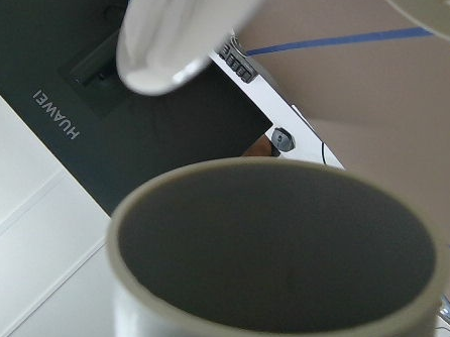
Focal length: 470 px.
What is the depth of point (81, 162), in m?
0.782
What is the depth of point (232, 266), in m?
0.155
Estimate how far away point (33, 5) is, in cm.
84.3
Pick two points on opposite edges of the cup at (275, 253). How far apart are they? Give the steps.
Actual span ≈ 8.4 cm
Opposite edges: (108, 253), (445, 253)
Span in pixels = 445 - 108 = 337 px
